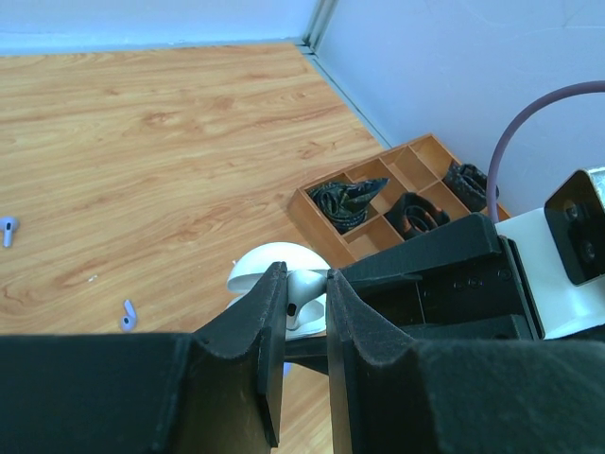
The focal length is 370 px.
Input: What distance is point (191, 110) from the camera at?
Output: I'd estimate 56.2 centimeters.
Input: What distance is point (318, 228) from the camera at?
Output: I'd estimate 48.8 centimeters.
Input: What distance is point (32, 69) from the camera at?
Output: I'd estimate 49.3 centimeters.
Input: What distance is point (548, 87) from the camera at?
Output: I'd estimate 54.8 centimeters.
Input: What distance is point (476, 25) from the camera at?
Output: I'd estimate 59.2 centimeters.
Input: What distance is point (423, 17) from the camera at?
Output: I'd estimate 65.2 centimeters.
Input: For this image, determine the depth of point (318, 23).
Output: Estimated at 80.7 centimeters.
Input: Please estimate how far point (191, 110) lies from point (476, 25).
Output: Best guess: 47.7 centimeters.
